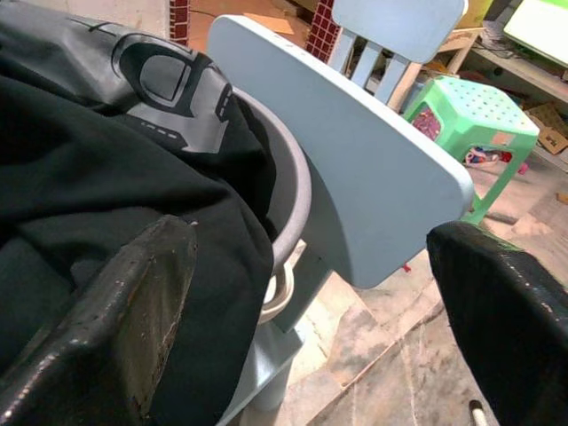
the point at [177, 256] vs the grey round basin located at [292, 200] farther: the grey round basin located at [292, 200]
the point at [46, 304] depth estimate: 0.201 m
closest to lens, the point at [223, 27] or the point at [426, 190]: the point at [426, 190]
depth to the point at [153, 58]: 0.334 m
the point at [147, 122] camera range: 0.327 m
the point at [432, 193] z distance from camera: 0.338 m
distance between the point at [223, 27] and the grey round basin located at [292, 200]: 0.268 m
